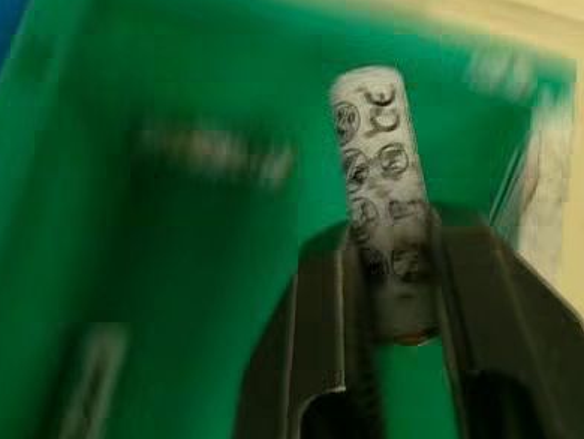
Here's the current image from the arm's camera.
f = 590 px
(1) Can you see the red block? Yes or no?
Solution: no
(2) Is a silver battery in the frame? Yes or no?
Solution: yes
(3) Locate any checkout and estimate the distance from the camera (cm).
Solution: not in this picture
